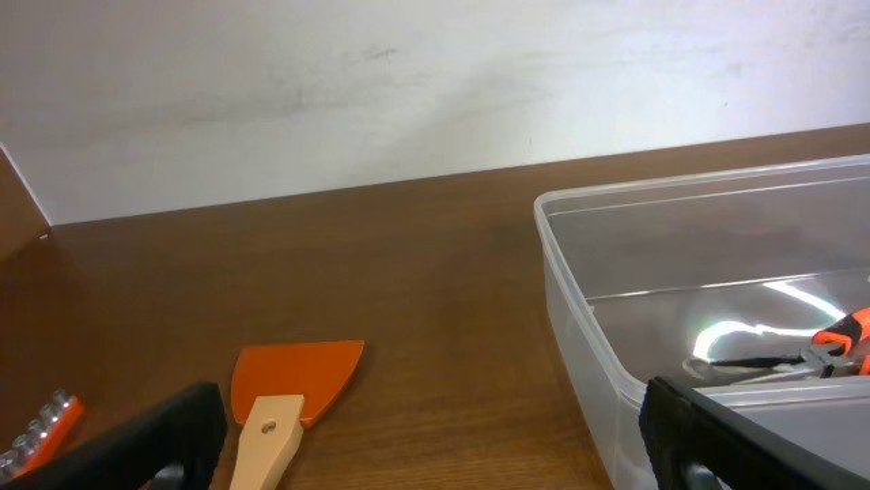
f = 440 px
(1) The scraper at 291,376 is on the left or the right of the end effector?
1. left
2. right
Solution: 1
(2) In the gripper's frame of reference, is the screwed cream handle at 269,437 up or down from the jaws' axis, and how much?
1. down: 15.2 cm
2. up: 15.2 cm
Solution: 1
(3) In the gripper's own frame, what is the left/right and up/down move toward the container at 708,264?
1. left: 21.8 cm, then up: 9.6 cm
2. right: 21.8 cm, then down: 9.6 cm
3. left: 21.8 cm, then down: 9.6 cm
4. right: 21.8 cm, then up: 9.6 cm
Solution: 2
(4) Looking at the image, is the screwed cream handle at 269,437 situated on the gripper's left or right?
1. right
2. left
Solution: 2
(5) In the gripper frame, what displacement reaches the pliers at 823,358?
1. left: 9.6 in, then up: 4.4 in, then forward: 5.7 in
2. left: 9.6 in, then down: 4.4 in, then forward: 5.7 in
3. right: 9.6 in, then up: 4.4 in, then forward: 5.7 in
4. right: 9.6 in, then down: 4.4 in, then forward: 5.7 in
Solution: 4
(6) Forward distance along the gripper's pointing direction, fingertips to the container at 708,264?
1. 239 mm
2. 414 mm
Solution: 1
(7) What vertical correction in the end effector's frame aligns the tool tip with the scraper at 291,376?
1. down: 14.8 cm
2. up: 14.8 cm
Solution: 1
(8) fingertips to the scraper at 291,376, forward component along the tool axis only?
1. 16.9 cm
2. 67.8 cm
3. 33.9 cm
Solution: 1
